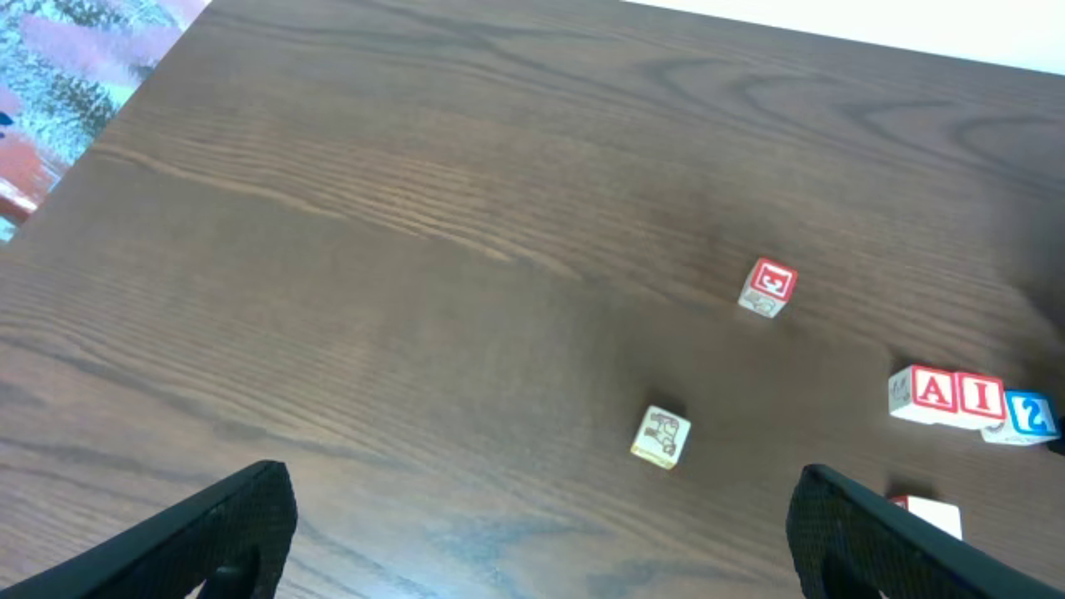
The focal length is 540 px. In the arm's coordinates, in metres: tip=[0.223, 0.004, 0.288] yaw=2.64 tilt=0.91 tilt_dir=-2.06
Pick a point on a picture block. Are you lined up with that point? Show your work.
Picture block: pixel (1029, 426)
Where the gripper would land if lowered vertically: (542, 542)
Error right in the image ≈ 0.325 m
Error up in the image ≈ 0.071 m
Image right, in the arm's axes = (cos(yaw), sin(yaw)) = (cos(2.64), sin(2.64)) = (-0.877, 0.481)
Image up, in the arm's axes = (-sin(yaw), cos(yaw)) = (-0.481, -0.877)
Move = error right × image right + error up × image up = 0.325 × (-0.877, 0.481) + 0.071 × (-0.481, -0.877) = (-0.319, 0.094) m
New position = tip + move = (0.223, 0.004) + (-0.319, 0.094) = (-0.096, 0.098) m
Distance to move = √((-0.319)² + 0.094²) = 0.333 m
Lined up (within 0.02 m)? 0.333 ≥ 0.02, so no
